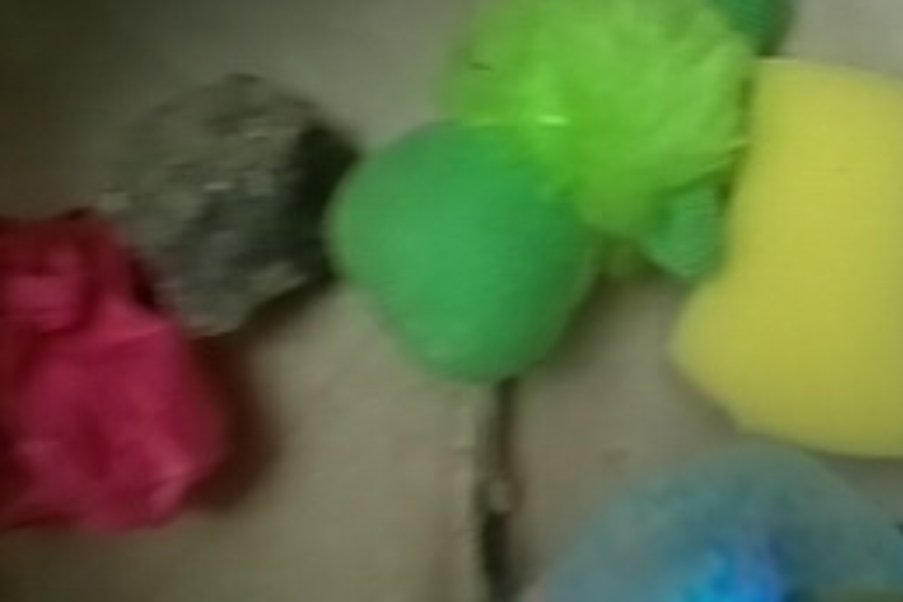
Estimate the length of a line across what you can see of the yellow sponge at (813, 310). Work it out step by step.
Real span: about 5.3 cm
Endpoints: (813, 64), (813, 446)
Apparent span = 446 - 64 = 382 px
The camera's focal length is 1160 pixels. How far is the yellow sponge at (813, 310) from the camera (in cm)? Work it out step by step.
Depth = focal length * real span / apparent span = 1160 * 5.3 / 382 = 16.1 cm
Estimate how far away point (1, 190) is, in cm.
19.1
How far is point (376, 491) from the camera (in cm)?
19.2
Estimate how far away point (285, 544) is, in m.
0.193
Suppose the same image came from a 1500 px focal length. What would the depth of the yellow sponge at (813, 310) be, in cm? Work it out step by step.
Depth = focal length * real span / apparent span = 1500 * 5.3 / 382 = 20.8 cm
